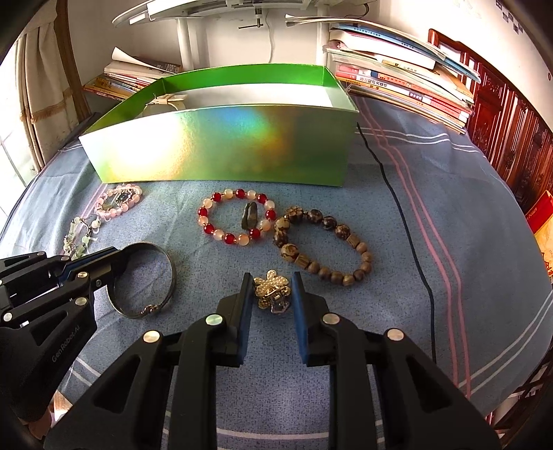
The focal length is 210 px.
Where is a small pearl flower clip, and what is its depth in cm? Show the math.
Position in the image: (269, 289)
Endpoints: (272, 269), (273, 313)
Size in pixels = √((273 − 272)² + (313 − 269)²) = 44 px
Physical size ≈ 2.6 cm
Depth = focal length × physical size ÷ size in pixels = 210 × 2.6 ÷ 44 = 12.4 cm
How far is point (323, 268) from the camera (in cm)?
12.8
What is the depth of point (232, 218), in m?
0.161
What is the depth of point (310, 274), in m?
0.132
